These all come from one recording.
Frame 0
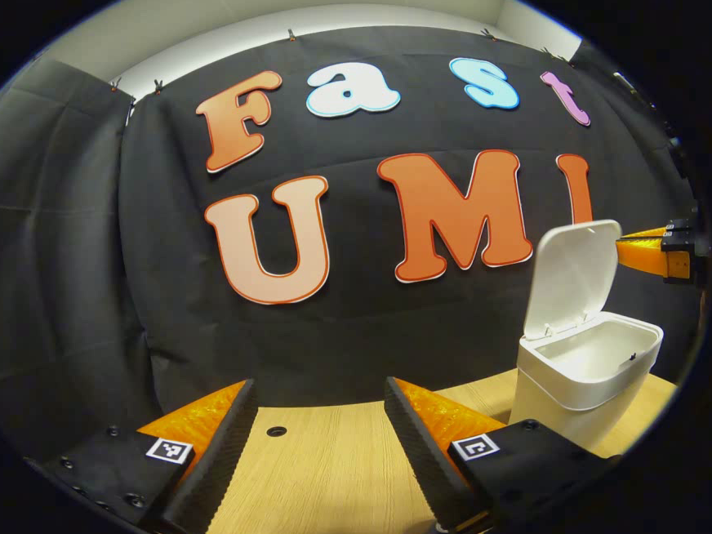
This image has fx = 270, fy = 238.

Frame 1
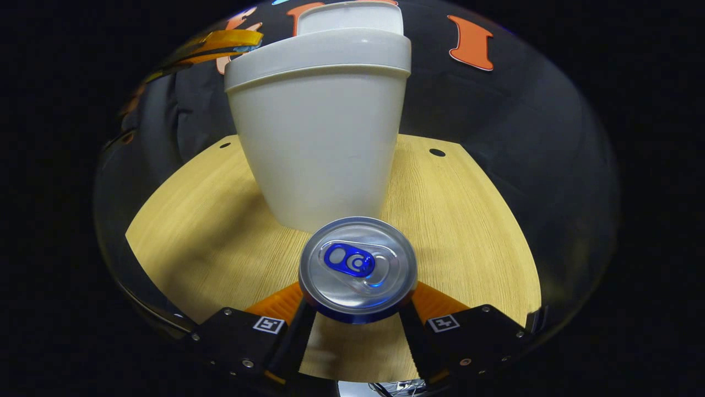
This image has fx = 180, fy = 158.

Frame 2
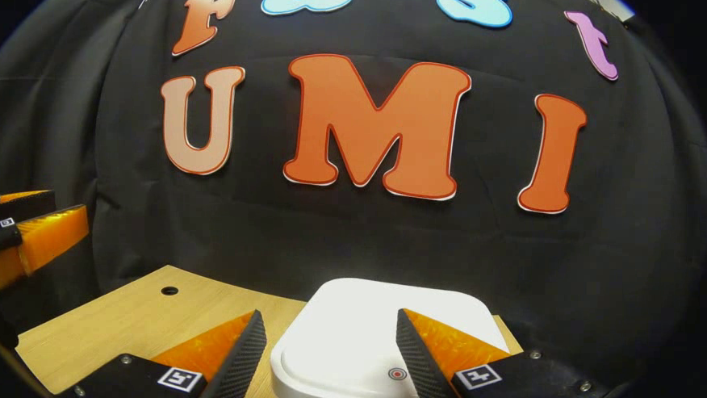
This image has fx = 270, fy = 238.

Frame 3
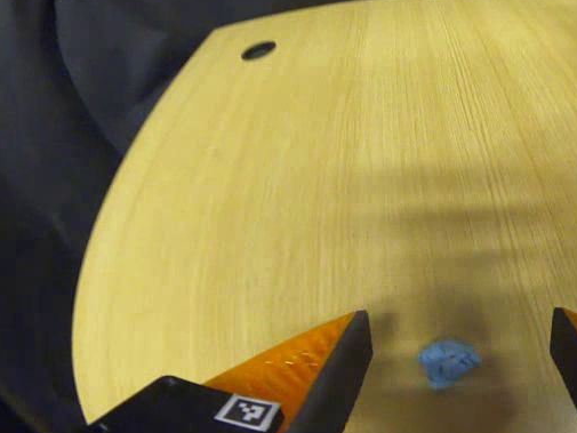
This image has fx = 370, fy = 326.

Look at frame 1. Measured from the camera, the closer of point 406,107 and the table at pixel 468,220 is the table at pixel 468,220.
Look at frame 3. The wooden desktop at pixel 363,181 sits 257 millimetres from the camera.
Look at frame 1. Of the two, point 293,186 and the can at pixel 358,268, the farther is point 293,186.
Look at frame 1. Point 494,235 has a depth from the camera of 231 millimetres.
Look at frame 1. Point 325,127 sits 127 millimetres from the camera.
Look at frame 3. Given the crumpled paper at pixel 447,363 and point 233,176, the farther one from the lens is point 233,176.
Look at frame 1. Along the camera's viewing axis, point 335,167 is 158 millimetres out.
